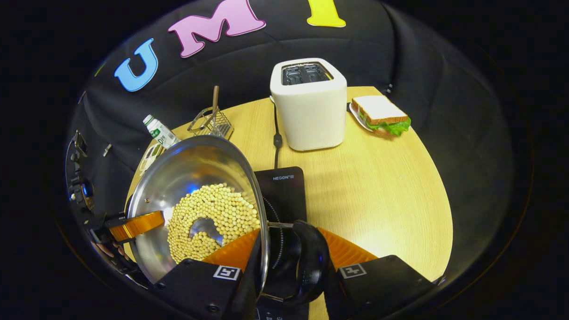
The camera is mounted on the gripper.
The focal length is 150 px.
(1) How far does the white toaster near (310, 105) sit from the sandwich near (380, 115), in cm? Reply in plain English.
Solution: The 3D distance between the sandwich near (380, 115) and the white toaster near (310, 105) comes to 17.3 centimeters.
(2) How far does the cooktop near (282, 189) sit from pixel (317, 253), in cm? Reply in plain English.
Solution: The 3D distance between pixel (317, 253) and the cooktop near (282, 189) comes to 15.1 centimeters.
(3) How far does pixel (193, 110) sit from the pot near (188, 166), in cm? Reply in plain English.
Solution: The 3D distance between the pot near (188, 166) and pixel (193, 110) comes to 62.9 centimeters.
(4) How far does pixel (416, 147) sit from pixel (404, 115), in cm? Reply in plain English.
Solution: The 3D distance between pixel (404, 115) and pixel (416, 147) comes to 8.8 centimeters.
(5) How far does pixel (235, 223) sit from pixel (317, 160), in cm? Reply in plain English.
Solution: The 3D distance between pixel (317, 160) and pixel (235, 223) comes to 20.7 centimeters.
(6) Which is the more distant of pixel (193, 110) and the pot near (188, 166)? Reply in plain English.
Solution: Of the two, pixel (193, 110) and the pot near (188, 166), the farther is pixel (193, 110).
